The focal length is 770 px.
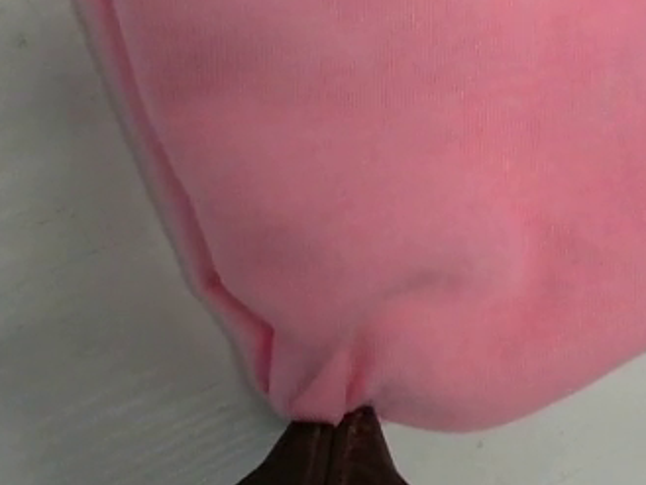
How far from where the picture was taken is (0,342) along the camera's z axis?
12.2 cm

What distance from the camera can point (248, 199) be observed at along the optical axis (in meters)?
0.123

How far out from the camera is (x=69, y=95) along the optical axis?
0.375 ft

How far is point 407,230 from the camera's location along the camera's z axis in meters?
0.131

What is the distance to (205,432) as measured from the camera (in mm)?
141

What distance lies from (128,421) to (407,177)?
0.064 m

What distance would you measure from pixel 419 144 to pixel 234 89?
0.103 ft

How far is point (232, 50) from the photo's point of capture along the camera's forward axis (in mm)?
115

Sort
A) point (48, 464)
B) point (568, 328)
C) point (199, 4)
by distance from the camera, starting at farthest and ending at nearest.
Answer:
point (568, 328), point (48, 464), point (199, 4)

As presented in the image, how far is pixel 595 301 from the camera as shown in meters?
0.152

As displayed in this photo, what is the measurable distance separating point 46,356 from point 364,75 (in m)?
0.067

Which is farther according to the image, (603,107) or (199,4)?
(603,107)

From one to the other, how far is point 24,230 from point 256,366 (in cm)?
4.5

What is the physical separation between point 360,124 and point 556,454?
10.1 cm

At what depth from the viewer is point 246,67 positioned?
0.116 metres

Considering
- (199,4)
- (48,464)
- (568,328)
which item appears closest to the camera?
(199,4)

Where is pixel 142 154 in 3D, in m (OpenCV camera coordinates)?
(-0.027, -0.013, 0.120)

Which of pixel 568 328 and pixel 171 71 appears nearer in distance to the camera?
pixel 171 71

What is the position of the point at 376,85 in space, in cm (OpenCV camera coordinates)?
(0.8, -2.4, 12.3)

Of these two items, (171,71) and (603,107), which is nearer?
(171,71)

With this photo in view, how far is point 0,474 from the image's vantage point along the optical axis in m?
0.129

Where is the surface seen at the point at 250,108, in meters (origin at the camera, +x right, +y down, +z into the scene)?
(-0.011, -0.020, 0.119)

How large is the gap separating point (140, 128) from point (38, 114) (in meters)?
0.014
